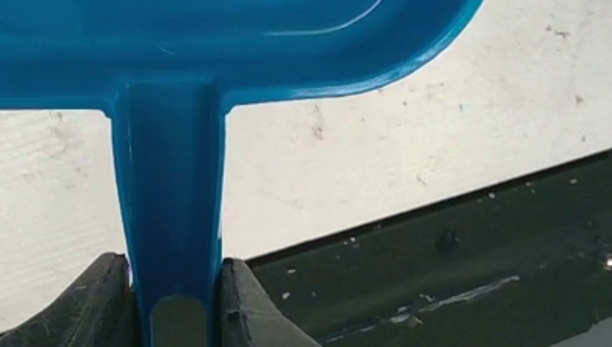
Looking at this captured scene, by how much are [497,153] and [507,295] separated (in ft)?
0.33

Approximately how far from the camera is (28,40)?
125mm

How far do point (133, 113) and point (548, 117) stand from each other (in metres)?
0.31

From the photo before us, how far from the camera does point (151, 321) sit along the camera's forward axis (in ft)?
0.42

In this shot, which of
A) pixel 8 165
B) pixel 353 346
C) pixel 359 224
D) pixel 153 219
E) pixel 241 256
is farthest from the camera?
pixel 353 346

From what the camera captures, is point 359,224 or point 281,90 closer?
point 281,90

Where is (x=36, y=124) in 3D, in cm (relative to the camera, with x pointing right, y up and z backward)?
(-11.0, 2.0, -25.9)

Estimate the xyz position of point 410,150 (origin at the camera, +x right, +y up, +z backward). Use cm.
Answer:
(5.1, 1.1, -35.2)

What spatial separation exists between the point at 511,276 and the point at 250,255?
177mm

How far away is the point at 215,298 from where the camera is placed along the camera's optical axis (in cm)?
13.0

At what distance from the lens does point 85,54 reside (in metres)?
0.13

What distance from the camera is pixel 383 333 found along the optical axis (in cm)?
39.5

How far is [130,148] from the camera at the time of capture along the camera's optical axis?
119mm

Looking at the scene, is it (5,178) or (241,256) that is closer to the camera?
(5,178)

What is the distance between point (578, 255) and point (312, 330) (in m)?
0.18

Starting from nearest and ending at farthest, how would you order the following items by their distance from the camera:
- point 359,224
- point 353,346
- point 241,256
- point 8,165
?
point 8,165 → point 241,256 → point 359,224 → point 353,346

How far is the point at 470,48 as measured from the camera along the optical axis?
1.126 ft

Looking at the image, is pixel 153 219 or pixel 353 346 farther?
pixel 353 346

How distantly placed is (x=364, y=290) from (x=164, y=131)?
274mm

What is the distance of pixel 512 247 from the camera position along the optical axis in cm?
41.6

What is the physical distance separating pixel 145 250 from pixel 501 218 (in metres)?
0.31

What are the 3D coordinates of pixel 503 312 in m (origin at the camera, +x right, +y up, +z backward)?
(0.120, -0.087, -0.436)

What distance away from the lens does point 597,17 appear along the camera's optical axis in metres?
0.37
